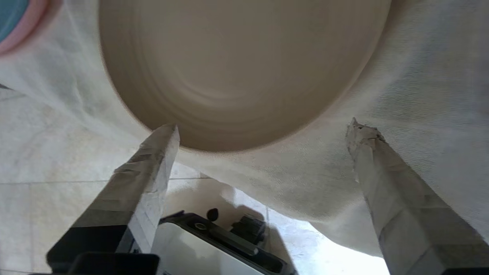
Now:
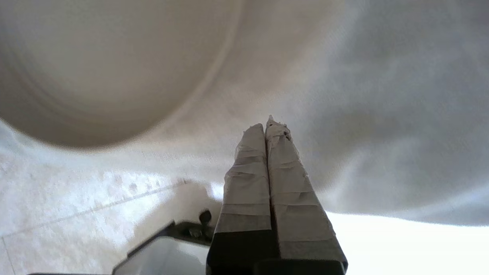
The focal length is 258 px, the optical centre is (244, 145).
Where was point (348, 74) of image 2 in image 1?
[369, 127]
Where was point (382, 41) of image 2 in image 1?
[405, 107]
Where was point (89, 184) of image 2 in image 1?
[115, 157]
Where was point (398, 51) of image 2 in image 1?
[416, 120]
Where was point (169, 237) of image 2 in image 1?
[175, 224]
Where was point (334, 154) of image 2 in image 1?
[341, 190]
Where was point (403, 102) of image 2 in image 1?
[411, 163]
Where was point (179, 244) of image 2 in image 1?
[182, 233]
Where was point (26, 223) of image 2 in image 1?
[52, 177]
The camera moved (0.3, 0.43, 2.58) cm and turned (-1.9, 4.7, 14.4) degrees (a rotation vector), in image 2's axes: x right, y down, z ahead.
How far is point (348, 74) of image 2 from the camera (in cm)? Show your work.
Match in image 1: (369, 127)
Lens distortion: small
Without the rotation = (369, 127) rotated by (1.9, -4.7, -14.4) degrees = (335, 92)
Parallax in y = 92 − 74 = 18 px
Pixels from centre = 92 − 145 = -53 px
Depth = (focal length × move down − pixels from centre × move ahead) / parallax = (258 × 0.43 − (-53) × 2.58) / 18 = (110.94 − (-136.74)) / 18 = 247.68 / 18 = 13.8 cm
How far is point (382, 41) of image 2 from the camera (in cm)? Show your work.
Match in image 1: (405, 107)
Lens distortion: small
Without the rotation = (405, 107) rotated by (1.9, -4.7, -14.4) degrees = (364, 65)
Parallax in y = 65 − 41 = 24 px
Pixels from centre = 65 − 145 = -80 px
Depth = (focal length × move down − pixels from centre × move ahead) / parallax = (258 × 0.43 − (-80) × 2.58) / 24 = (110.94 − (-206.4)) / 24 = 317.34 / 24 = 13.2 cm
